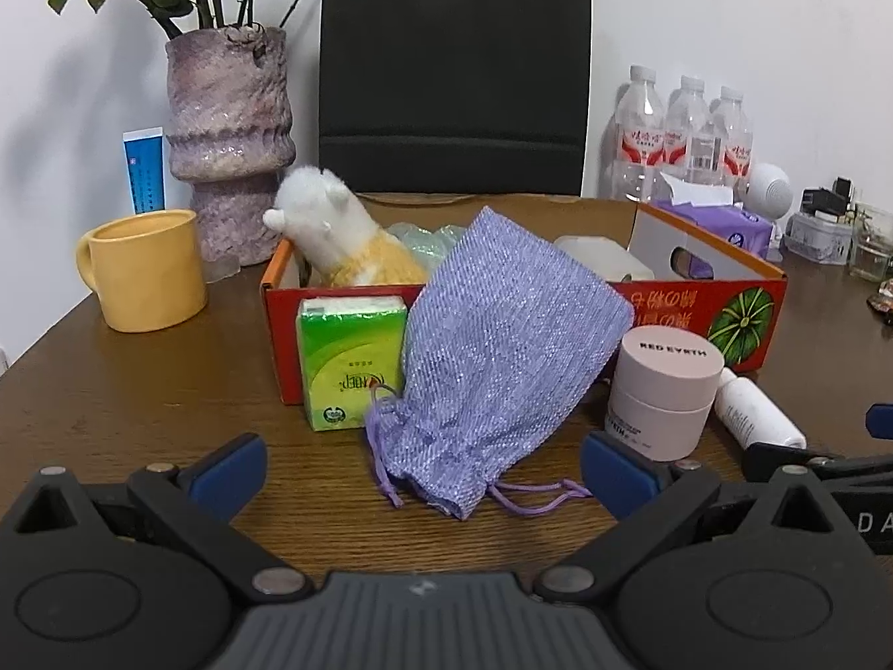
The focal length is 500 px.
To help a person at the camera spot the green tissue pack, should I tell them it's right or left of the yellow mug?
right

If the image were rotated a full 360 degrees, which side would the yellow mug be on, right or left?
left

